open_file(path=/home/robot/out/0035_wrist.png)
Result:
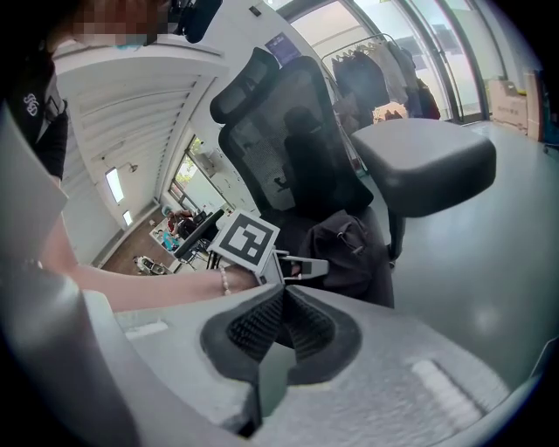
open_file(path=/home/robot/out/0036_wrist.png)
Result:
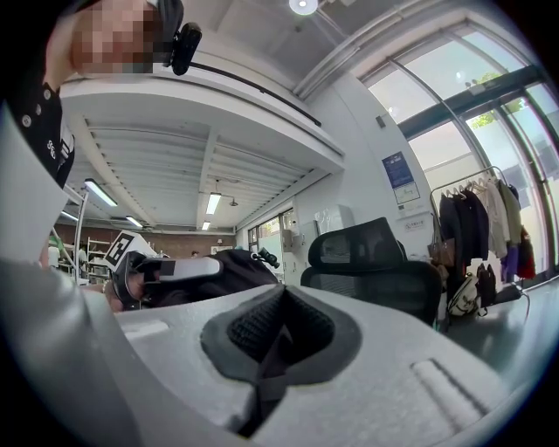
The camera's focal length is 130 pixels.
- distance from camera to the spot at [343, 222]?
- approximately 66.2 inches
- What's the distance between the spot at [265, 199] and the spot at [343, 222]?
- approximately 102.1 inches
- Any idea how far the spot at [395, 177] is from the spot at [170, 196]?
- approximately 179.2 inches
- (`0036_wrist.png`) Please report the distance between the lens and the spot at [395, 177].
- approximately 55.3 inches
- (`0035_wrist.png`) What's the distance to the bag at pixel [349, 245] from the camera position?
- approximately 9.1 inches
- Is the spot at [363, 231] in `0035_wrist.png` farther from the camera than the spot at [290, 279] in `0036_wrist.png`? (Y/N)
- N
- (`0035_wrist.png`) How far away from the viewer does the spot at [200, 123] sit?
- approximately 77.8 inches
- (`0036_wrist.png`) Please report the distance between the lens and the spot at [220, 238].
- approximately 199.4 inches
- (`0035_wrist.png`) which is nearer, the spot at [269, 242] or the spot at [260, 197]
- the spot at [269, 242]
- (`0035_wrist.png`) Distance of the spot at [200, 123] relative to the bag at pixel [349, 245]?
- approximately 121.0 inches
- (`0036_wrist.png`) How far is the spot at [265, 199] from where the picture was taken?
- approximately 150.3 inches
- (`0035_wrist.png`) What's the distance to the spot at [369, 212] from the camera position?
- approximately 16.7 inches
